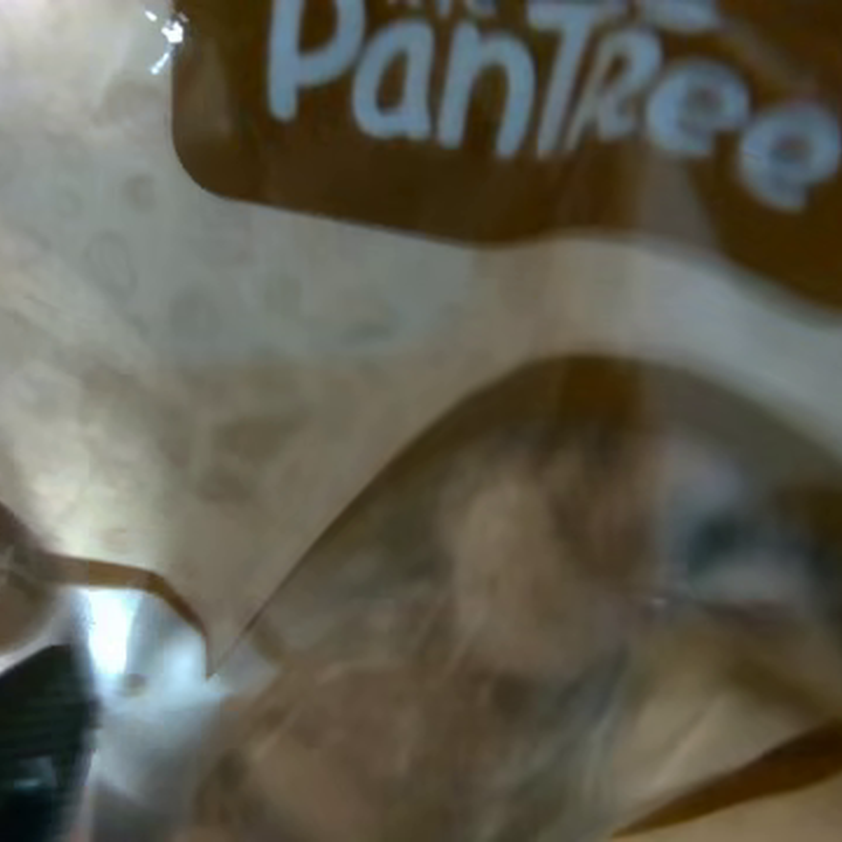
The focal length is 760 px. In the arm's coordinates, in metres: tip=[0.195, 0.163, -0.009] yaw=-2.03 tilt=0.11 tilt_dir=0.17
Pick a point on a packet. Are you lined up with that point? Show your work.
Packet: at (728, 440)
Going straight down, the gripper lands at: (386, 683)
Offset right in the picture ~ 0.040 m
Offset up in the picture ~ 0.031 m
Picture right, in the arm's axes = (cos(yaw), sin(yaw)) = (cos(-2.03), sin(-2.03)) = (-0.443, -0.896)
Picture up, in the arm's axes = (-sin(yaw), cos(yaw)) = (0.896, -0.443)
Move = offset right * picture right + offset up * picture up = 0.040 * (-0.443, -0.896) + 0.031 * (0.896, -0.443) = (0.010, -0.050) m
New position = tip + move = (0.195, 0.163) + (0.010, -0.050) = (0.205, 0.113) m
Length of the move = sqrt(0.010**2 + (-0.050)**2) = 0.051 m
Lined up (within 0.02 m)? 0.051 >= 0.02, so no
